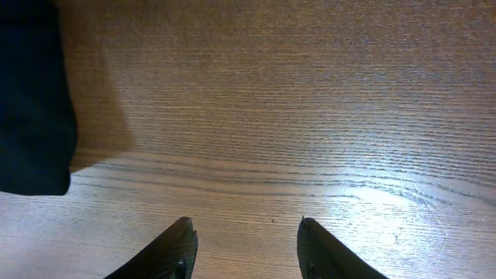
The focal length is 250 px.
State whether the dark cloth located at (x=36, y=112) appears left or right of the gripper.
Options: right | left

left

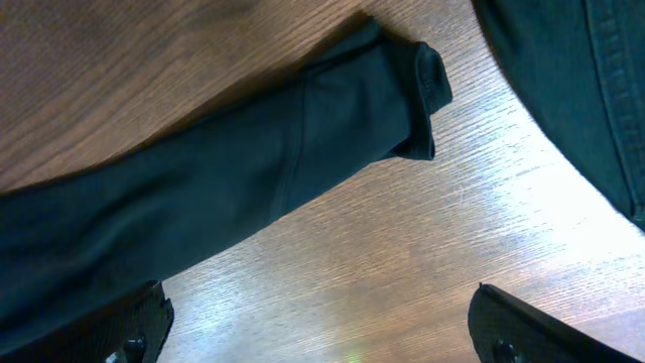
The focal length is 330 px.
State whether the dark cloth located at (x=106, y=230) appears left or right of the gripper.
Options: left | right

left

